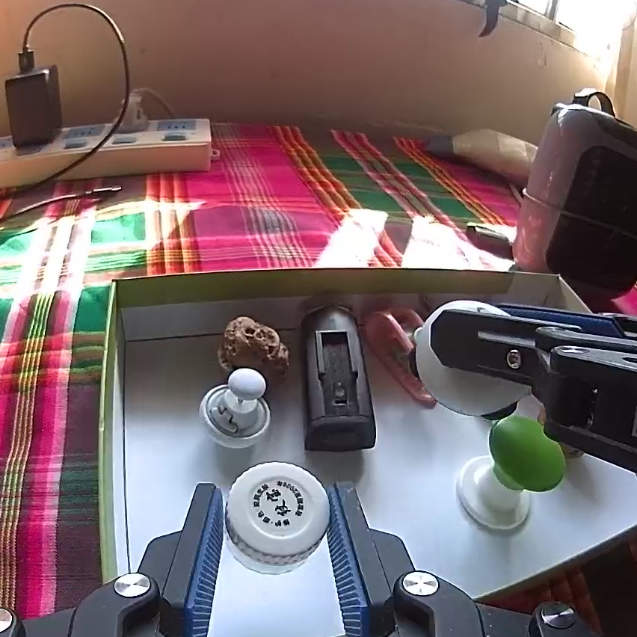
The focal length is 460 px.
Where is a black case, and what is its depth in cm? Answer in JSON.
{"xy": [336, 386], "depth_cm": 17.1}
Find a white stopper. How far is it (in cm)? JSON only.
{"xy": [235, 410], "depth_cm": 15.8}
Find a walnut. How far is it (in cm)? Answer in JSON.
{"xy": [251, 343], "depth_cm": 17.1}
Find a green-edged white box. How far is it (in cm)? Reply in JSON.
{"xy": [111, 349], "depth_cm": 16.2}
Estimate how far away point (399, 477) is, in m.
0.170
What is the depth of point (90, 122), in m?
0.427
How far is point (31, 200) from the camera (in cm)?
29.7
